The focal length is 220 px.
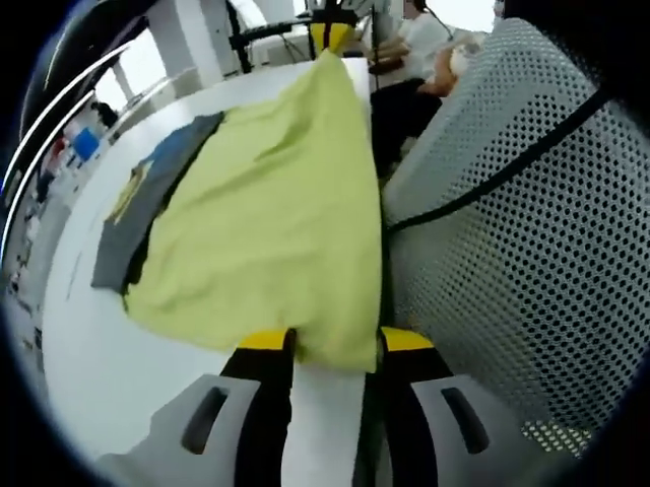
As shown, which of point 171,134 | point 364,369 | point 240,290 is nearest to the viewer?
point 364,369

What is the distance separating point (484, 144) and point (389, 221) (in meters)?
0.092

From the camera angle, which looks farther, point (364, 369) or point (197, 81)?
point (197, 81)

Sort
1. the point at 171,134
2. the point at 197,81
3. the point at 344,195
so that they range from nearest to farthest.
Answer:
the point at 344,195 < the point at 171,134 < the point at 197,81

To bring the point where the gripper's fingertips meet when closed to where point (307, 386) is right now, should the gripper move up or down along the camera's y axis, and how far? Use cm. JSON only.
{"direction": "down", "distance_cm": 3.5}

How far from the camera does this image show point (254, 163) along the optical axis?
201mm

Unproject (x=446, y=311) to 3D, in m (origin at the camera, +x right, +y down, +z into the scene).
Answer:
(0.058, 0.038, 0.096)

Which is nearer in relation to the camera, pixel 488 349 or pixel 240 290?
pixel 488 349

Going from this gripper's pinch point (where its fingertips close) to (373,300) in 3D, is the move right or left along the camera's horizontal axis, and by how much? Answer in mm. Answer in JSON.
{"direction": "right", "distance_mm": 26}

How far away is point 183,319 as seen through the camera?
0.126m

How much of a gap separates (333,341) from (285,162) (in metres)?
0.161

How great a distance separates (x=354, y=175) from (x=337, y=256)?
7.6 centimetres

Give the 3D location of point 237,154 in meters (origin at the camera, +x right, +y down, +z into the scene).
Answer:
(-0.111, -0.096, 0.216)

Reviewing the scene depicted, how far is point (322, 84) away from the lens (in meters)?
0.201

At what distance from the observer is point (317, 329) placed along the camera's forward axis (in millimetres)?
120

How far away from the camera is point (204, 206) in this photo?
181 millimetres

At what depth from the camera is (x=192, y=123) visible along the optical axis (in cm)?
29.0

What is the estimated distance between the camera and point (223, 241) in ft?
0.514

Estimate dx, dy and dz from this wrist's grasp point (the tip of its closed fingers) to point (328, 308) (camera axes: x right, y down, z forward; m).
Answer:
(-0.001, -0.008, 0.002)

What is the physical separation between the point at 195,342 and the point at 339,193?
0.525 ft

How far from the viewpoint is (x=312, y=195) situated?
0.562 feet

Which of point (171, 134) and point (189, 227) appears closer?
point (189, 227)

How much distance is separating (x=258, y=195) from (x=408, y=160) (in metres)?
0.125

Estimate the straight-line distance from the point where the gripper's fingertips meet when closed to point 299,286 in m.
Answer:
0.030

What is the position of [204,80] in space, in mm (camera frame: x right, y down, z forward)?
(-2309, -2811, 2534)

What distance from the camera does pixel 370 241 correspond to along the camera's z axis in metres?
0.148

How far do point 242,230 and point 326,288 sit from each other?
0.082m
